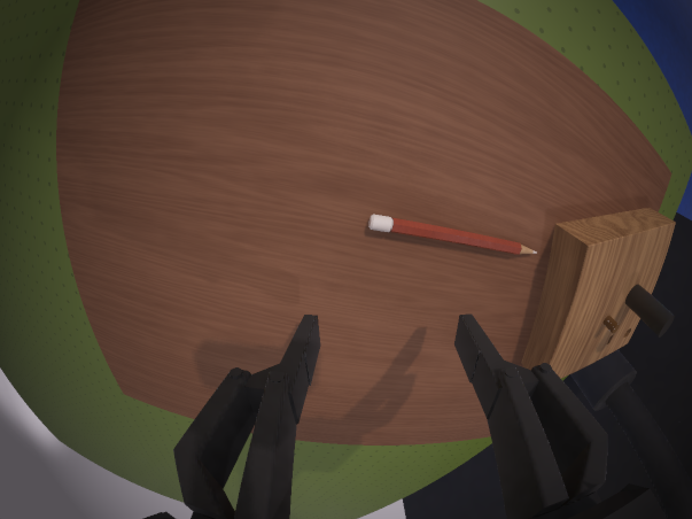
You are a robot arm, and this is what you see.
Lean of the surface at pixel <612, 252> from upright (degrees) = 90
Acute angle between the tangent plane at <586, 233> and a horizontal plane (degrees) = 90
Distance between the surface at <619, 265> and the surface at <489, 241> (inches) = 3.8
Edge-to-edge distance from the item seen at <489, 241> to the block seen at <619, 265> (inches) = 0.6
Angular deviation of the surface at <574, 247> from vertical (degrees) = 0
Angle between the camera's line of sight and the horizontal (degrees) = 61
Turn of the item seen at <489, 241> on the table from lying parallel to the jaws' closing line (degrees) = 12
